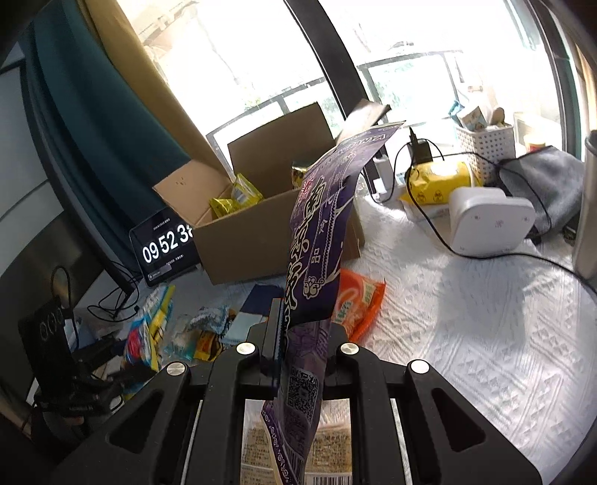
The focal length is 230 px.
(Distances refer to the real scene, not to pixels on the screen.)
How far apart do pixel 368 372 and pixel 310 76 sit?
1.99m

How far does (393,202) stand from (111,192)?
2.534 feet

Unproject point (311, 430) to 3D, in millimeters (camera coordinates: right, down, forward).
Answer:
(6, 70, 66)

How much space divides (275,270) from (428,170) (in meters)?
0.30

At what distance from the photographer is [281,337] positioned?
81mm

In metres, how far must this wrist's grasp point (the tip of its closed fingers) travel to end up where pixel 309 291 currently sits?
0.06

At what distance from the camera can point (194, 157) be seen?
0.49 m

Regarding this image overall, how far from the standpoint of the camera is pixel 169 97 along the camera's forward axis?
1.277 feet

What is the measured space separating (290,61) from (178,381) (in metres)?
2.01

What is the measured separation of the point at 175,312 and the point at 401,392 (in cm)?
48.6

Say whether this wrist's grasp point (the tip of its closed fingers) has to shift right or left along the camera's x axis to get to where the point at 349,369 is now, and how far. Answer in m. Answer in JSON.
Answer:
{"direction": "right", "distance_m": 0.017}

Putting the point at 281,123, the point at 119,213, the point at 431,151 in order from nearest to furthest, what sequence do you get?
the point at 431,151
the point at 281,123
the point at 119,213

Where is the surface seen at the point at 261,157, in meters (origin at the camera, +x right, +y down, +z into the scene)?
(-0.083, -0.214, 0.536)

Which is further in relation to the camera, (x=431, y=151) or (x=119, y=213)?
(x=119, y=213)

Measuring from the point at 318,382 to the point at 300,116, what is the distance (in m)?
0.56

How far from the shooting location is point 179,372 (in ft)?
0.20

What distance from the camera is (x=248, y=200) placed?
44.6cm

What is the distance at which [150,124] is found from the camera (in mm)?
393

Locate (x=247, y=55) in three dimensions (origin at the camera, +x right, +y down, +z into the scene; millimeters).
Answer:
(-387, -1509, 1345)

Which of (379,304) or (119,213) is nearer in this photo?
(379,304)

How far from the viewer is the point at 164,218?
0.54 metres

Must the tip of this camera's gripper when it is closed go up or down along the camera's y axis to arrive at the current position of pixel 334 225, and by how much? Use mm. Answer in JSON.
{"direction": "up", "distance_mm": 42}

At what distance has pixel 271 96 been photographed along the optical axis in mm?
1614

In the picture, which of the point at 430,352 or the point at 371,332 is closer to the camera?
the point at 430,352

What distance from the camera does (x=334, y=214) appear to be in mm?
71

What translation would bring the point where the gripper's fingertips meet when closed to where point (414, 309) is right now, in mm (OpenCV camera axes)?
(135, 37, 102)

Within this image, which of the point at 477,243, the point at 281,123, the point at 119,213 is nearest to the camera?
the point at 477,243
